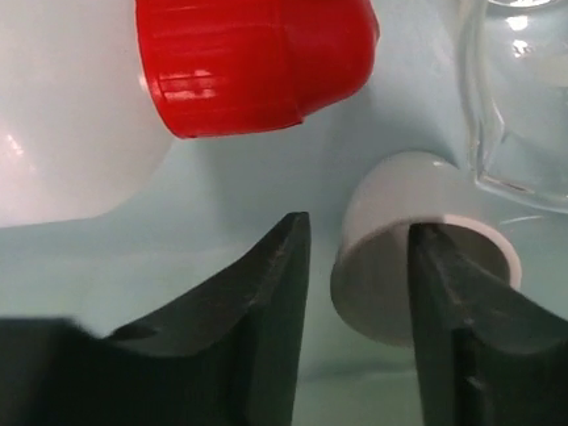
[request] If this picture were rotated 180 degrees, would the white squeeze bottle seen at <84, 26> end up to the right or left of the tiny white cup seen at <417, 191>?
[reply] Right.
[request] Exchanging the white squeeze bottle seen at <84, 26> with the tiny white cup seen at <417, 191>, does the tiny white cup seen at <417, 191> travel toward the image's left or right side?
[reply] Left.
[request] Is it false that the tiny white cup seen at <417, 191> is closer to the camera than the white squeeze bottle seen at <84, 26>?
[reply] Yes.
[request] Using a depth slice that isolates whichever of the white squeeze bottle seen at <84, 26> and the tiny white cup seen at <417, 191> is nearer, would the slice exclude the tiny white cup seen at <417, 191>?
[reply] Yes.
